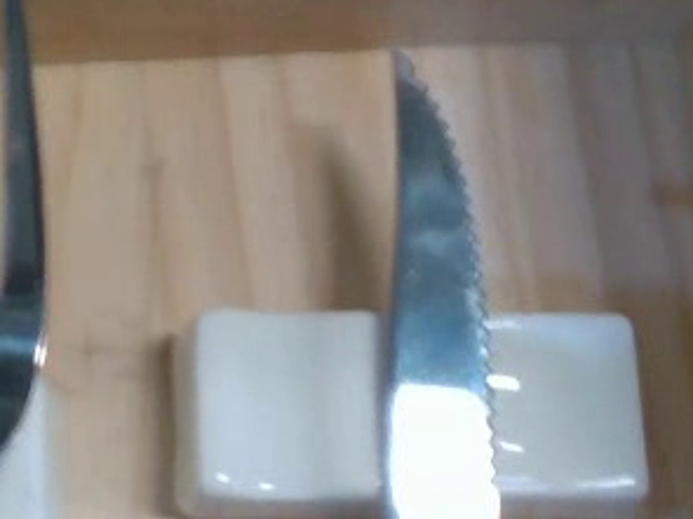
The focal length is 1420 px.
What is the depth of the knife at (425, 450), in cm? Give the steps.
Physical size ≈ 1.7 cm
Endpoints: (384, 450), (494, 450)
Apparent size = 494 − 384 = 110 px
Distance from the camera = focal length × physical size ÷ apparent size = 1420 × 1.7 ÷ 110 = 21.9 cm
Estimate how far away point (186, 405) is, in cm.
22.3
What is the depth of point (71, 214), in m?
0.242
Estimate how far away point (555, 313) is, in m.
0.229
